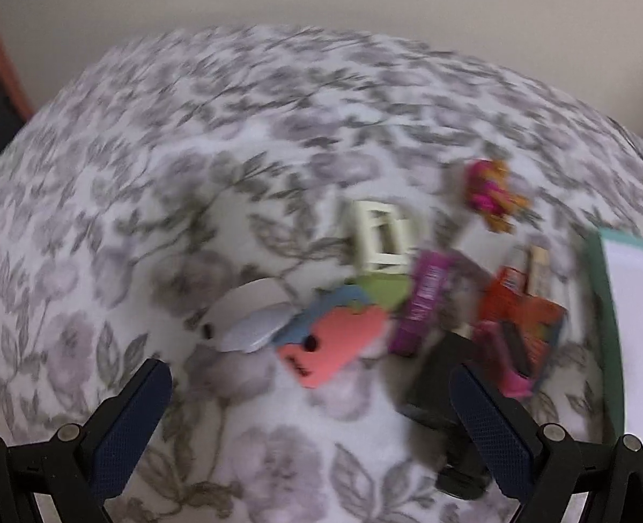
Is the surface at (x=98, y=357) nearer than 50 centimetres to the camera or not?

Yes

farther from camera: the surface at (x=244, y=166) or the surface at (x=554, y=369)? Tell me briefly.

That would be the surface at (x=244, y=166).

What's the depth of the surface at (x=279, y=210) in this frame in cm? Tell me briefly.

The depth is 27.2 centimetres.

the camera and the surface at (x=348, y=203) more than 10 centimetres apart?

Yes

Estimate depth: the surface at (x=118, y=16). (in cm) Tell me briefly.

51.3 centimetres or so.

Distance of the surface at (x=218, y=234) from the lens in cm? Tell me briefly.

I'd say 26.2 centimetres.

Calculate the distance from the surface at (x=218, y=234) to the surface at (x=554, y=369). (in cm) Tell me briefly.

Close to 29.2 centimetres.

